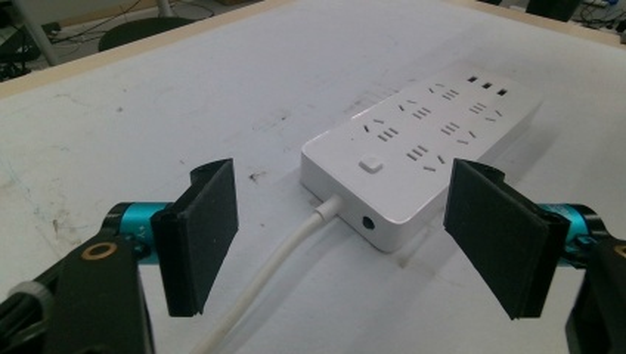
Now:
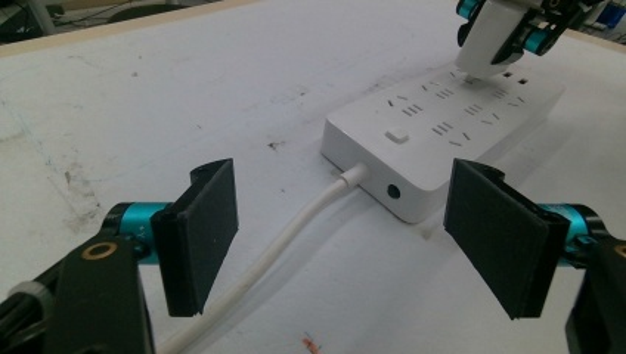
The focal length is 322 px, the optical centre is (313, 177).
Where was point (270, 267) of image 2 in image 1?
[249, 307]
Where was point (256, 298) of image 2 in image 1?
[235, 341]
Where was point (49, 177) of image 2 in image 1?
[37, 227]
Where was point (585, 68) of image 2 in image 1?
[571, 66]
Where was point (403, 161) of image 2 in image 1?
[376, 193]
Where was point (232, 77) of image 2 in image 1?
[214, 105]
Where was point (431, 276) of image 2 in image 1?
[407, 307]
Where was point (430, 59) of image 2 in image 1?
[413, 69]
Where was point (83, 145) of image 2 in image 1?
[70, 190]
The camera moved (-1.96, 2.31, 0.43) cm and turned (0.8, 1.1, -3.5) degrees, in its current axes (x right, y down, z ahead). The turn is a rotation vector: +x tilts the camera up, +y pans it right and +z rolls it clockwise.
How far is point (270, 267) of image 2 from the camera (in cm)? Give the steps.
Match in image 1: (249, 307)
Lens distortion: small
Without the rotation = (249, 307) rotated by (-0.8, -1.1, 3.5) degrees = (234, 308)
Disparity in y = 308 - 267 = 41 px
Pixels from centre = 308 - 177 = 131 px
Depth = (focal length * move down - pixels from centre * move ahead) / disparity = (322 * 2.31 - 131 * 0.43) / 41 = (743.82 - 56.33) / 41 = 687.49 / 41 = 16.8 cm
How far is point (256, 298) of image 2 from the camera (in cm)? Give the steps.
Match in image 1: (235, 341)
Lens distortion: small
Without the rotation = (235, 341) rotated by (-0.8, -1.1, 3.5) degrees = (218, 342)
Disparity in y = 342 - 298 = 44 px
Pixels from centre = 342 - 177 = 165 px
Depth = (focal length * move down - pixels from centre * move ahead) / disparity = (322 * 2.31 - 165 * 0.43) / 44 = (743.82 - 70.95) / 44 = 672.87 / 44 = 15.3 cm
